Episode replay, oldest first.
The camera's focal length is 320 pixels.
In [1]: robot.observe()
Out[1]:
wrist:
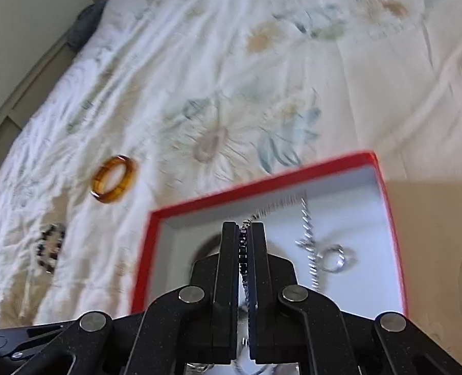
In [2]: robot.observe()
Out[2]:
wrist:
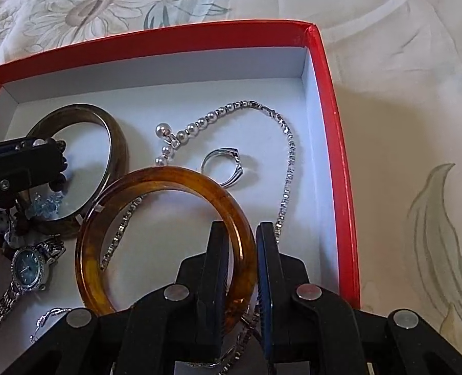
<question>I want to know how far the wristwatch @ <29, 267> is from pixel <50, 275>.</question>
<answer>~0.5 in.</answer>
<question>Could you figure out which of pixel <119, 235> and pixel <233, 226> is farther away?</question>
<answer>Pixel <119, 235>.</answer>
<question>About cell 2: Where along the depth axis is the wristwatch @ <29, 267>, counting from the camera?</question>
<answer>~5.2 in.</answer>
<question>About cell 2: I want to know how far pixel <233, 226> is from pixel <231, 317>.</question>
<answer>~1.3 in.</answer>
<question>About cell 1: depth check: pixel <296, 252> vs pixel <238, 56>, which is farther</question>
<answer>Pixel <238, 56>.</answer>
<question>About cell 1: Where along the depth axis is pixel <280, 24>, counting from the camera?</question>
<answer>~17.3 in.</answer>
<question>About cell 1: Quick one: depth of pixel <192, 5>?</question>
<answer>~28.6 in.</answer>
